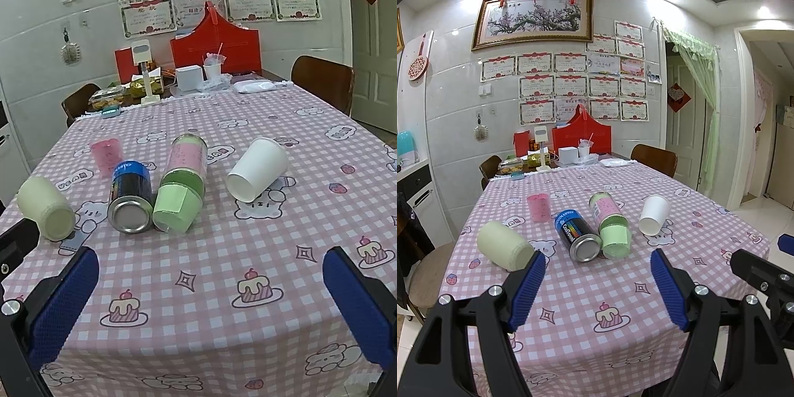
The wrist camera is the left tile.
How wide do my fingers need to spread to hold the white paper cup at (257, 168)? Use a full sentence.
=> A grasp on the white paper cup at (257, 168) requires a jaw opening of about 6.0cm.
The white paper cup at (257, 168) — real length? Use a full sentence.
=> From one end to the other, the white paper cup at (257, 168) is roughly 10.8cm.
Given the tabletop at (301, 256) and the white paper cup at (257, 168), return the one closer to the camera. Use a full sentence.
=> Comparing the tabletop at (301, 256) and the white paper cup at (257, 168), the smaller distance from the camera belongs to the tabletop.
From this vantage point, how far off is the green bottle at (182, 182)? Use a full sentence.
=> Measured from the camera, the green bottle at (182, 182) is 40.5cm away.
